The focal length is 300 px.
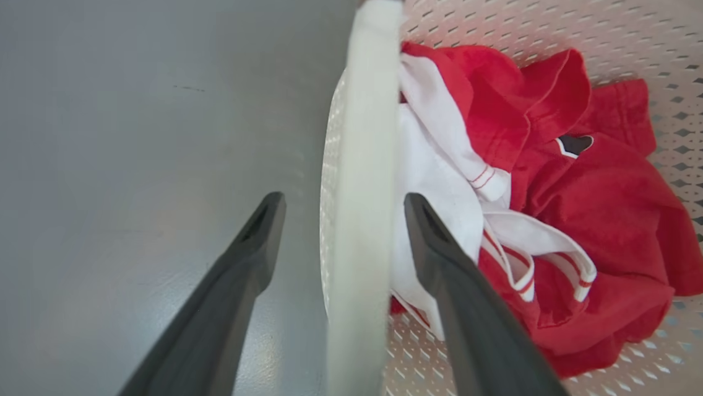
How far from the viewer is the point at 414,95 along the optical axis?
135 millimetres

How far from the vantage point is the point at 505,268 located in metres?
0.143

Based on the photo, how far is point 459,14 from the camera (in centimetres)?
13.5

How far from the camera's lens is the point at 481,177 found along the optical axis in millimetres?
147

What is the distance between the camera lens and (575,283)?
146mm

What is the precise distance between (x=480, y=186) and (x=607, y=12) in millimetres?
102

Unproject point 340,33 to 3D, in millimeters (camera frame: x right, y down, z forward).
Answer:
(-8, -112, 201)

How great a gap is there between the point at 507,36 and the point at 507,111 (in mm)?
41

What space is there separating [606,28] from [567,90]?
3.4cm

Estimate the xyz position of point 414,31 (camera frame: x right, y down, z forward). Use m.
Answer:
(0.030, -0.080, 0.143)

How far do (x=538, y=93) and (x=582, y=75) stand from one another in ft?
0.097

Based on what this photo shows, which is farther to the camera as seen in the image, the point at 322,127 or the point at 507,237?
the point at 322,127

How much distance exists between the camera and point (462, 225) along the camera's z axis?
14.0 centimetres

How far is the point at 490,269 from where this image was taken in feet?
0.483

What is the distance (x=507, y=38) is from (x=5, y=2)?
11.12 inches

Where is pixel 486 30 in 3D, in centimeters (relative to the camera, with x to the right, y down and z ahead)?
(6.7, -8.4, 15.0)

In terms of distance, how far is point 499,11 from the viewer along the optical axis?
5.32 inches

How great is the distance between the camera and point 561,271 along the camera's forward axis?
0.151 m

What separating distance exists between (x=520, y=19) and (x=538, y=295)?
134 millimetres
